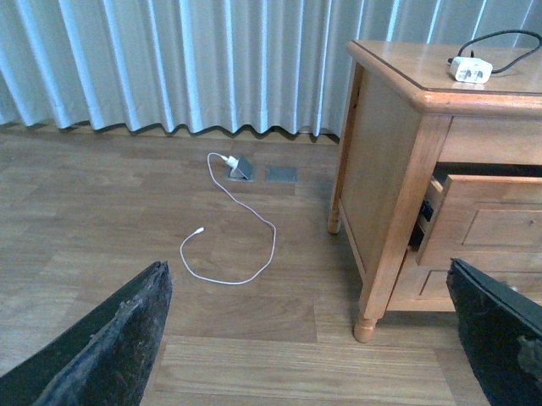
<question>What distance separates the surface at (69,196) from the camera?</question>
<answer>~1.149 m.</answer>
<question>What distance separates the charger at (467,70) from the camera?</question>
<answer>~0.413 m.</answer>
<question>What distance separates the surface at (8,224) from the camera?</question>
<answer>~1.012 m.</answer>
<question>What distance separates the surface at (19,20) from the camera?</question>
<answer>~1.316 m.</answer>
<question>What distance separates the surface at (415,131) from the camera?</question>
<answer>~0.424 m.</answer>
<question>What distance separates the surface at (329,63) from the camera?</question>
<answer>~1.430 m.</answer>
